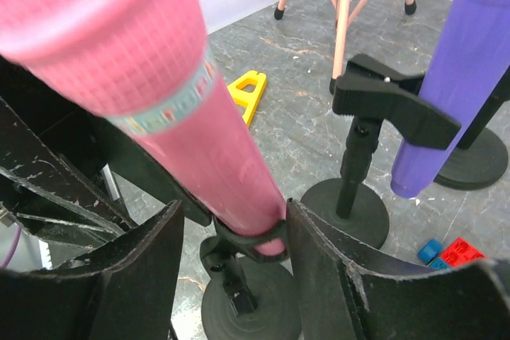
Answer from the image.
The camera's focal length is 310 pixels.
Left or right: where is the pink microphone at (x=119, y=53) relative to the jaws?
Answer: left
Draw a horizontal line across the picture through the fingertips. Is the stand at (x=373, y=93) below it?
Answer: No
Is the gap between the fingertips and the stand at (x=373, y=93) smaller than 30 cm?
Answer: Yes
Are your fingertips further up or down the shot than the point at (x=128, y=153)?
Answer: Down
